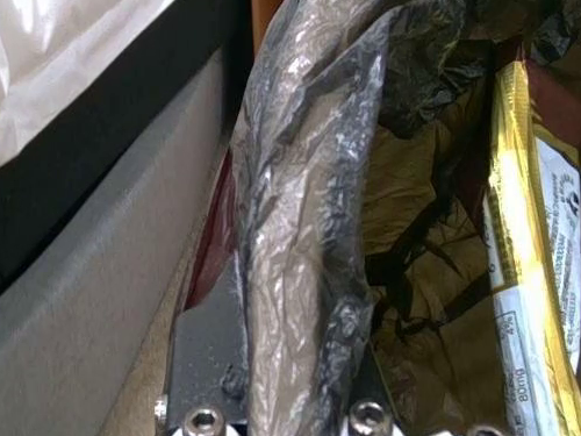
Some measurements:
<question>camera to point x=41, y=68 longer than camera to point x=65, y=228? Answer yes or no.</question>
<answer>no</answer>
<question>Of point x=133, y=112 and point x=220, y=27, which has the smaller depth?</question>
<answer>point x=133, y=112</answer>
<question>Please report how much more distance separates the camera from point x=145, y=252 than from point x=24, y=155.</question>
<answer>roughly 202 mm</answer>
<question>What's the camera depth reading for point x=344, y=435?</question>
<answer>roughly 101 mm</answer>
